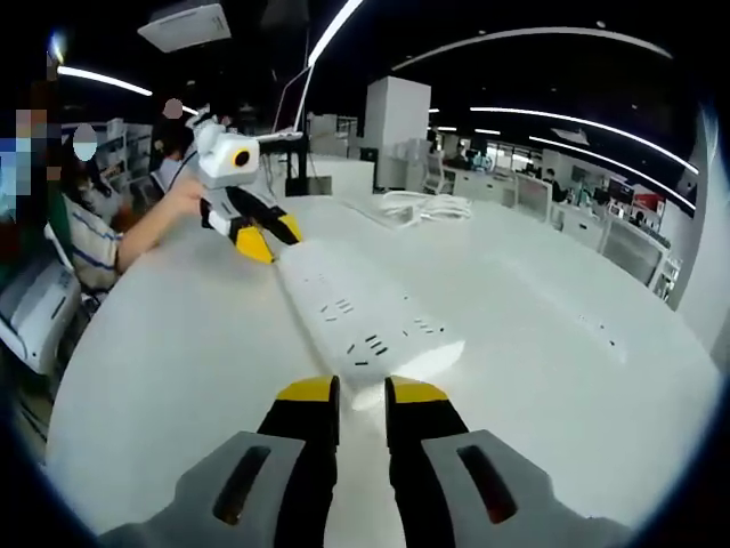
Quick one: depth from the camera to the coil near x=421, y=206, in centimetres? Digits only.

47.9

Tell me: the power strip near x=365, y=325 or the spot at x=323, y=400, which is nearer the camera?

spot at x=323, y=400

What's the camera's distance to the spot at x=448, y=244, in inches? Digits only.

15.7

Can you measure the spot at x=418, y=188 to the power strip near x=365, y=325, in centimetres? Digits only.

388.7

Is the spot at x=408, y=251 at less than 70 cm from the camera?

Yes

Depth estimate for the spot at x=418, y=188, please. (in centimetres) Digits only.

368.6

